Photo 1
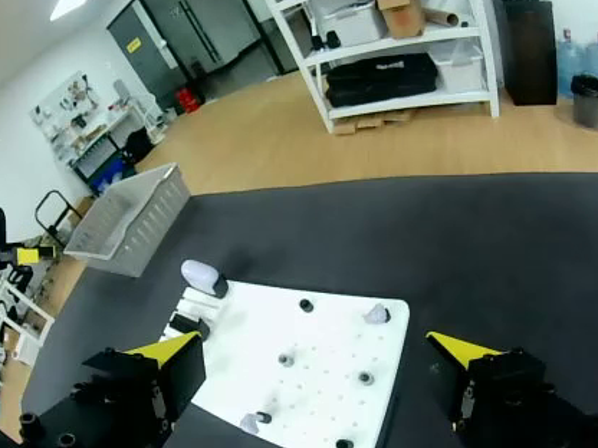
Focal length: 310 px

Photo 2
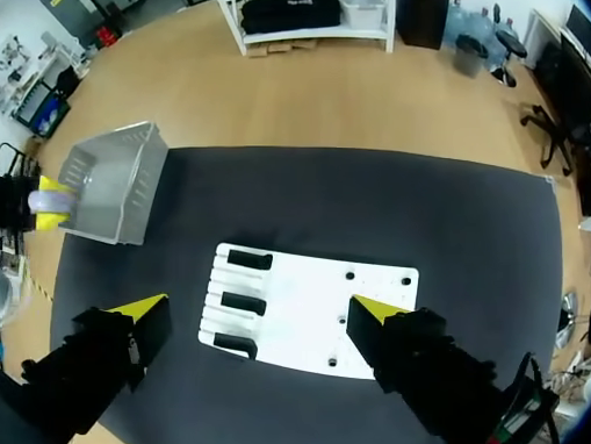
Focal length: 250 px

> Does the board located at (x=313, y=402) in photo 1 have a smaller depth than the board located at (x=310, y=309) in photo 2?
yes
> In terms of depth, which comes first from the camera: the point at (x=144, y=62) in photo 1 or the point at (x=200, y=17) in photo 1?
the point at (x=200, y=17) in photo 1
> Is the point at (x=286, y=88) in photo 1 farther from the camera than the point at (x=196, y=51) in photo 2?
yes
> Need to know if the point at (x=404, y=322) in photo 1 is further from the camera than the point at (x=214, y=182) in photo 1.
no
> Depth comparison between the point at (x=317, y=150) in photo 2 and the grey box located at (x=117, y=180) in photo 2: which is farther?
the grey box located at (x=117, y=180) in photo 2
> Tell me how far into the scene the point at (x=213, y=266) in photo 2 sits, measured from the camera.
about 0.35 m
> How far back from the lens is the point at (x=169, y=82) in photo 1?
about 4.19 m
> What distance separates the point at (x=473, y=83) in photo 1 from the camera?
about 1.46 m
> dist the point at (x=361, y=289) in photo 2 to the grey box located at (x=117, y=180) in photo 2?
about 0.55 m
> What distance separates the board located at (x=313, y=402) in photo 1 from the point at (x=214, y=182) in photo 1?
about 2.26 m
